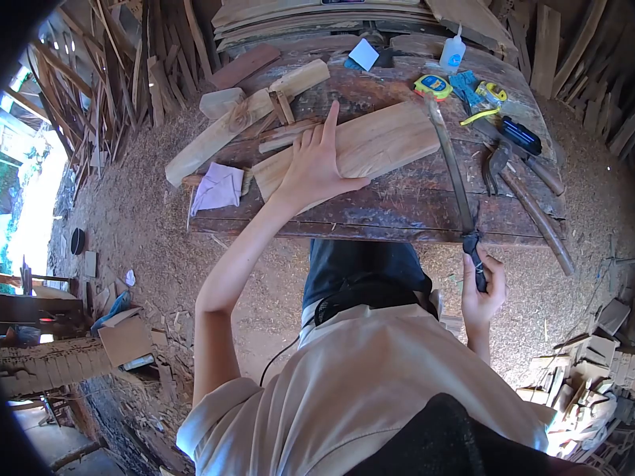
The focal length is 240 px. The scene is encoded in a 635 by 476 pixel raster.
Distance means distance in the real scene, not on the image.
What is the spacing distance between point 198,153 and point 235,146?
7.7 centimetres

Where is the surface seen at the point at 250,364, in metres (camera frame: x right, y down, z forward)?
(-0.401, 0.716, 1.219)

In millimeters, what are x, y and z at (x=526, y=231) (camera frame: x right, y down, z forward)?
(392, -14, 334)

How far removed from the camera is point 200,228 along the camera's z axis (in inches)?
16.83

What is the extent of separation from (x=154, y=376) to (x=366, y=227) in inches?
70.68

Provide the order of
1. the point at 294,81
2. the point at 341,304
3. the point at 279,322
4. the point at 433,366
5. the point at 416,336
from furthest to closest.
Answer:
the point at 279,322
the point at 341,304
the point at 294,81
the point at 416,336
the point at 433,366

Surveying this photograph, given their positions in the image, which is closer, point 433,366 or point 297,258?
point 433,366

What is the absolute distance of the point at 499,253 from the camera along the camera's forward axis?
111.6 cm

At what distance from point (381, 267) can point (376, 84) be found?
44.5cm

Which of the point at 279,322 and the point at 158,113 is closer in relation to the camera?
the point at 279,322

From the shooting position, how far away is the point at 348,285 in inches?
19.69

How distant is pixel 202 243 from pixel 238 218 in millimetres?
1095

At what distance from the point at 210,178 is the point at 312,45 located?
42.4 cm

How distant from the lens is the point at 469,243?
0.277 metres

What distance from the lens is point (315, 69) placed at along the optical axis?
395 mm

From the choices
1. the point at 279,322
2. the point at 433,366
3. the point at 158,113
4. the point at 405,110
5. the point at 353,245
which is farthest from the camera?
the point at 158,113

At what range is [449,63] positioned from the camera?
0.388 metres

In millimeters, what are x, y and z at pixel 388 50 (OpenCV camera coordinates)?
(154, -453, 436)

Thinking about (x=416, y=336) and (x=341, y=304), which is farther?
(x=341, y=304)

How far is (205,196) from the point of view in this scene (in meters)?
0.407

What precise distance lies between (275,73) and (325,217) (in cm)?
37.5

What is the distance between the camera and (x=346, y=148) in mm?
371

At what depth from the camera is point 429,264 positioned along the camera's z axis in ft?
3.861
